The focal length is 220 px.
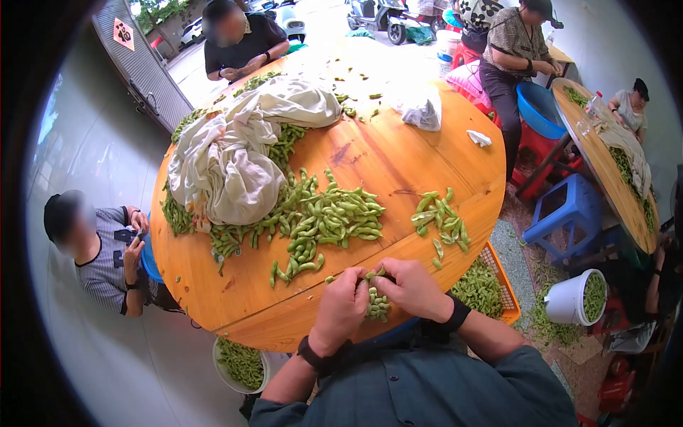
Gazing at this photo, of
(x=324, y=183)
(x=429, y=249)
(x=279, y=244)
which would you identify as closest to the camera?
(x=429, y=249)

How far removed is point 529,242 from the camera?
109.4cm

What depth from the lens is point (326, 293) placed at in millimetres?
304

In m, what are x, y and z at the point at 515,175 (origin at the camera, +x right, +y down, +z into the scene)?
(1.069, -0.257, 1.196)

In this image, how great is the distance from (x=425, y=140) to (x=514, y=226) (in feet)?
3.588

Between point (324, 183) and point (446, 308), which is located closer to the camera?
point (446, 308)

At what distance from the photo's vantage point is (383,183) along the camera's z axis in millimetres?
469

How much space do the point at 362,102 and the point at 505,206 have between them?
1192 millimetres

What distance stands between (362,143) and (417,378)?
19.80 inches

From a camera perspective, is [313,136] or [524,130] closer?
[313,136]

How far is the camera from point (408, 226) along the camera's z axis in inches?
16.67

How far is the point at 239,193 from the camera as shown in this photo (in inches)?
15.11

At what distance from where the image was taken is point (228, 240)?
1.465 ft

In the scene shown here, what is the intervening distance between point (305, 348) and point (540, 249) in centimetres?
153.8

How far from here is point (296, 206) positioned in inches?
18.38

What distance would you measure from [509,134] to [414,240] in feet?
3.151

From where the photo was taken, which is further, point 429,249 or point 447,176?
point 447,176

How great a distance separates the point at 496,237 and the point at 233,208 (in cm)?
134.0

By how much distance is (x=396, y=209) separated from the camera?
1.434 ft

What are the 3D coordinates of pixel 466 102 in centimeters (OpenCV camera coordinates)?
(34.0, -35.2, 56.5)

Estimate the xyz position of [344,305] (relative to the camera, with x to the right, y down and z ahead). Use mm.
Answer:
(-19, 126, 282)

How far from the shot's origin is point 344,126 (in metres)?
0.558

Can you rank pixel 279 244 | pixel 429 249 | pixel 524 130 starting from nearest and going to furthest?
pixel 429 249, pixel 279 244, pixel 524 130
